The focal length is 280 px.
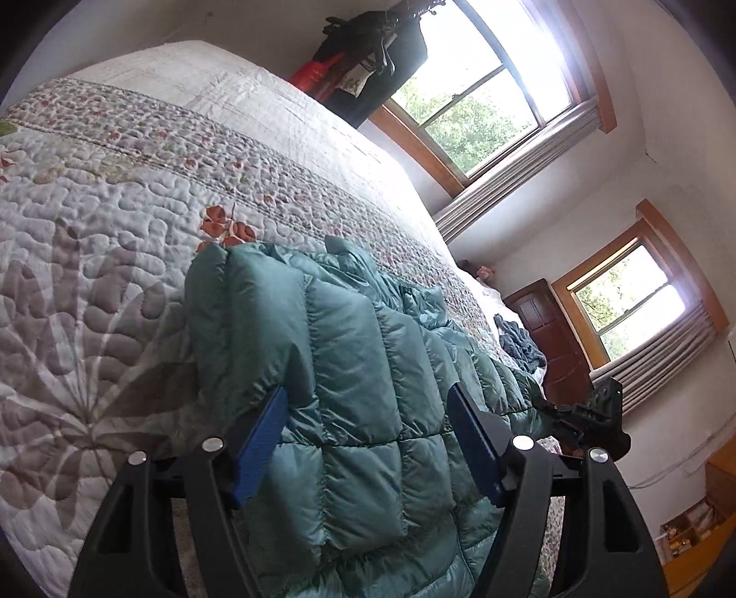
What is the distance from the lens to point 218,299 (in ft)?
0.406

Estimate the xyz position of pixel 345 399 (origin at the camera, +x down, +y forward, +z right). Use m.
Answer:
(0.043, 0.133, -0.011)

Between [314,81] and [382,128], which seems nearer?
[314,81]

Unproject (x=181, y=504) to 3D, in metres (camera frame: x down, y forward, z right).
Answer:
(0.095, 0.092, -0.092)

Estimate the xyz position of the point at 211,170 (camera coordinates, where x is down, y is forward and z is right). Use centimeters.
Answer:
(-14.8, 23.6, -16.4)

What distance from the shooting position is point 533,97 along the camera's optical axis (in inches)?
58.94

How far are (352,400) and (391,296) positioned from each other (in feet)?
0.594

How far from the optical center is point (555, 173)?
6.570 feet

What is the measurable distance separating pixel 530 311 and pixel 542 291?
0.258 meters

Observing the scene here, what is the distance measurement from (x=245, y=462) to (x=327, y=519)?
0.221ft

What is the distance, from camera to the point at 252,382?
10.4cm

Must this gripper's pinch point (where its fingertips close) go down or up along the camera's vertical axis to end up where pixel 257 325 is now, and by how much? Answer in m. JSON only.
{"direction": "up", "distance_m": 0.029}

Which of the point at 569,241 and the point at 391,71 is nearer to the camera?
the point at 391,71

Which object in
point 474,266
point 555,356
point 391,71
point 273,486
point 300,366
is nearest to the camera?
point 273,486

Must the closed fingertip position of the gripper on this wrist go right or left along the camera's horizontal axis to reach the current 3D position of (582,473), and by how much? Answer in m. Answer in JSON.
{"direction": "right", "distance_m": 0.065}

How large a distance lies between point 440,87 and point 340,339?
2217 mm

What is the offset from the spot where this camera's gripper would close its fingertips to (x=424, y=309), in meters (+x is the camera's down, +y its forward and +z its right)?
(-0.038, 0.222, 0.073)

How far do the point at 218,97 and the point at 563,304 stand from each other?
9.988ft

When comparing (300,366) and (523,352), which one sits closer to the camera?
(300,366)

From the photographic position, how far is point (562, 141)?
5.250 ft

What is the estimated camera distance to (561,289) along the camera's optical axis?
2414mm

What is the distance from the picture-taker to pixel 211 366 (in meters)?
0.117

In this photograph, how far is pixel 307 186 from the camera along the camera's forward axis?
14.15 inches

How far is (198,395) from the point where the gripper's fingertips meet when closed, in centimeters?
9.8

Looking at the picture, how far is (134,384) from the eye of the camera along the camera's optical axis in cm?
10.8

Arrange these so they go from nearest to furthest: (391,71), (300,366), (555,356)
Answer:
(300,366), (391,71), (555,356)

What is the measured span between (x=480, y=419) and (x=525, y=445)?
2.1 centimetres
